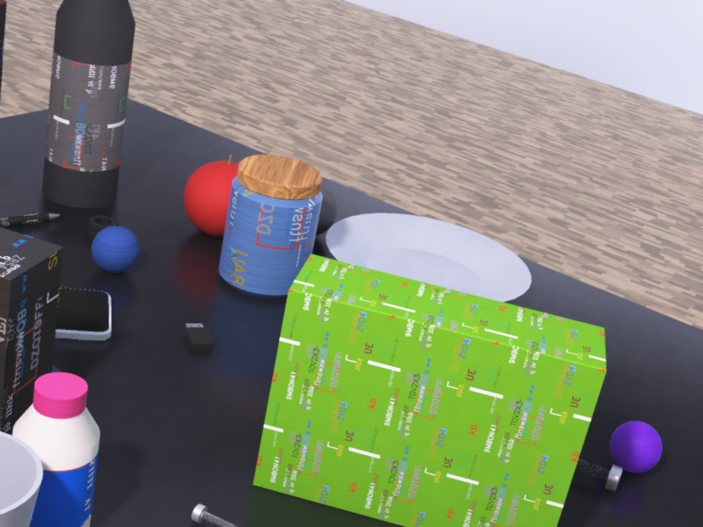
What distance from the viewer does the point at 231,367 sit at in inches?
36.07

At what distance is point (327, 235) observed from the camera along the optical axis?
3.741 ft

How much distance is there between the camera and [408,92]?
438.3 cm

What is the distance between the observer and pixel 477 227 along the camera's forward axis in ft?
10.467

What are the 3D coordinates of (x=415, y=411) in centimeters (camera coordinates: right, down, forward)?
(4.1, 9.6, 73.1)

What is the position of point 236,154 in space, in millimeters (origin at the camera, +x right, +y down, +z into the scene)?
(-140, -134, 1384)

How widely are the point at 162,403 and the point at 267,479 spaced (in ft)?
0.399

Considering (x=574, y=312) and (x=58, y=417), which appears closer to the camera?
(x=58, y=417)

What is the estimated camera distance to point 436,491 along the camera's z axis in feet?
2.461

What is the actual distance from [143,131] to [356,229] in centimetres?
35.8

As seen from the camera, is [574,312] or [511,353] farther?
[574,312]

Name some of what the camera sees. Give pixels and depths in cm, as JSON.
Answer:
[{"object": "bolt", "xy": [602, 473], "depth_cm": 85.4}, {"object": "box", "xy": [426, 401], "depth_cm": 72.7}]

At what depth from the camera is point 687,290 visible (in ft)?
10.019

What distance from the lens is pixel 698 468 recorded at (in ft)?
2.980

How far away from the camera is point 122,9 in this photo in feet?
3.572

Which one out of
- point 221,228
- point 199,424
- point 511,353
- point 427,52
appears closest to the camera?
point 511,353

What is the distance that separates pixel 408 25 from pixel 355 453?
16.291 feet

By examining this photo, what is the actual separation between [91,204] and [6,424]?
1.429ft
